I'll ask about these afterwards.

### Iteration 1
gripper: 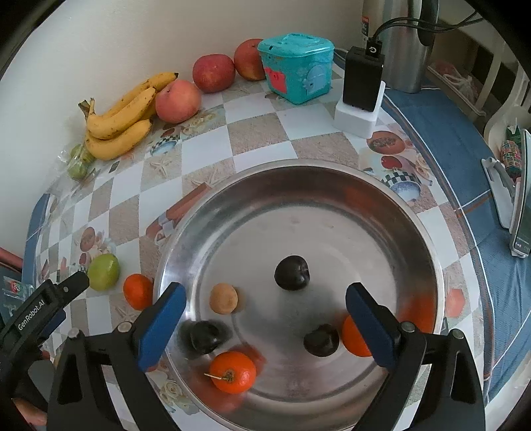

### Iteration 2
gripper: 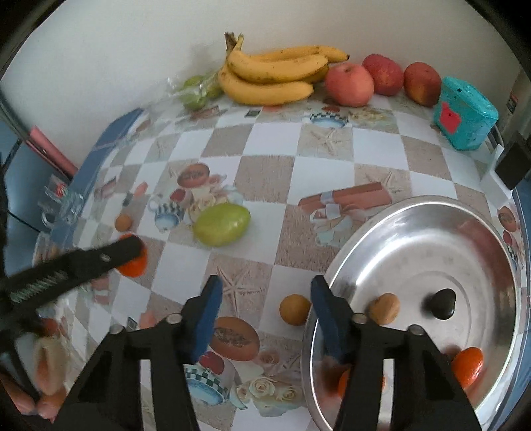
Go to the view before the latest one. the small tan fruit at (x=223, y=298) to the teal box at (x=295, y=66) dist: 25 centimetres
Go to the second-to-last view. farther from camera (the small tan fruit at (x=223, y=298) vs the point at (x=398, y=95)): The point at (x=398, y=95)
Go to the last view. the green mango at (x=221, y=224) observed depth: 18 centimetres
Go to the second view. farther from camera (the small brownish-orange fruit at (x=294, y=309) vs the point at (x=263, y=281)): The point at (x=263, y=281)
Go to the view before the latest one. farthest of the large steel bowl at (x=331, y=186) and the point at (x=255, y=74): The point at (x=255, y=74)
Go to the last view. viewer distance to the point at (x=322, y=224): 18 centimetres
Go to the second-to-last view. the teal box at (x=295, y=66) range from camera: 18 centimetres
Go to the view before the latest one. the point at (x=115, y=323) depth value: 18 centimetres
